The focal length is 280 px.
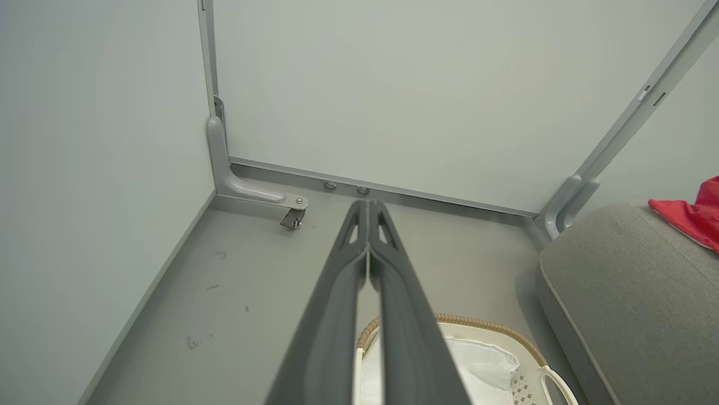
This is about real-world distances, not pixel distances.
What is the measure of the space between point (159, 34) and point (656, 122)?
105.9 cm

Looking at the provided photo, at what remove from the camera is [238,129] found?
66.4cm

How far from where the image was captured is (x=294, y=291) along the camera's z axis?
0.56 metres

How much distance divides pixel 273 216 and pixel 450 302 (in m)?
0.48

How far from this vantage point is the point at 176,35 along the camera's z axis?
1.205 feet

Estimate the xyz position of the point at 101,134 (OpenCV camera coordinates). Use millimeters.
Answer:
(-273, -60, 275)

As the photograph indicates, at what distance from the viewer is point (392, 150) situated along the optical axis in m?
0.71

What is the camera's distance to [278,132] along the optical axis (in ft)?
2.20

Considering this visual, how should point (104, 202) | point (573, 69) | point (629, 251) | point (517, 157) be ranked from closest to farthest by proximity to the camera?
point (104, 202), point (629, 251), point (573, 69), point (517, 157)

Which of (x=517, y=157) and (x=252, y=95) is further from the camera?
(x=517, y=157)

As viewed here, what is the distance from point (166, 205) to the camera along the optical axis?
16.72 inches

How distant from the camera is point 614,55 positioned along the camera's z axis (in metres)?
0.56

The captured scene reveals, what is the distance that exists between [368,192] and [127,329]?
2.098 ft

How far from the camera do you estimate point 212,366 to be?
0.43 meters

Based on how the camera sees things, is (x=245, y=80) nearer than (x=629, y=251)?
No

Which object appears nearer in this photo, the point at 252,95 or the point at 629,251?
the point at 629,251

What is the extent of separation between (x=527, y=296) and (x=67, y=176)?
0.87 metres

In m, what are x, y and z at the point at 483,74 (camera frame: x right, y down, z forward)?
(0.270, -0.256, 0.588)

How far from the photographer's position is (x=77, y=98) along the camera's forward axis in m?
0.24

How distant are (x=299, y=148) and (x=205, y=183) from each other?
0.24m

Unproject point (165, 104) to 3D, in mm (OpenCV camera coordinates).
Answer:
(-275, -123, 376)

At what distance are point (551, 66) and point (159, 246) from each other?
834 mm

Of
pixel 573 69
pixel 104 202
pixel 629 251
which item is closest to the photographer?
pixel 104 202
